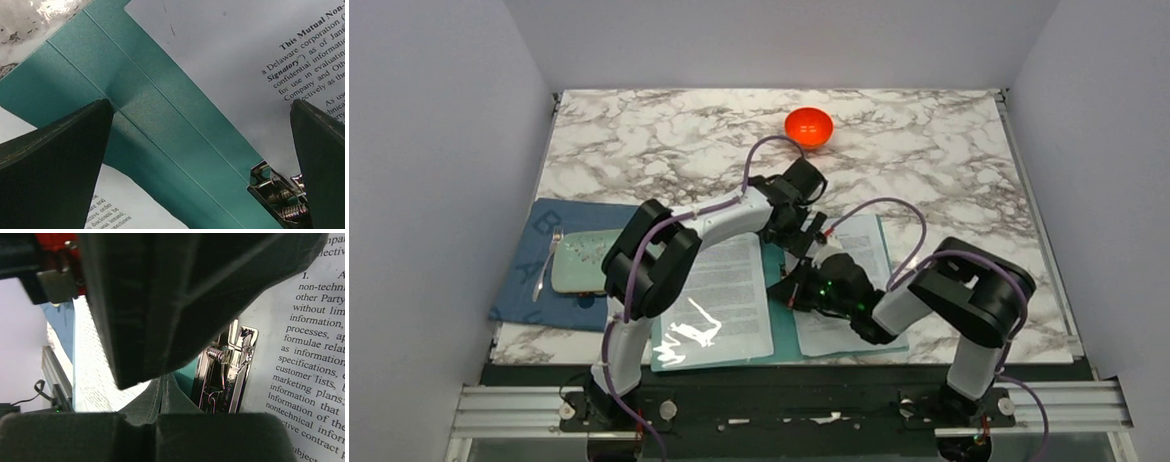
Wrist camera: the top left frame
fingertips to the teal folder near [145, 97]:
2.2 cm.
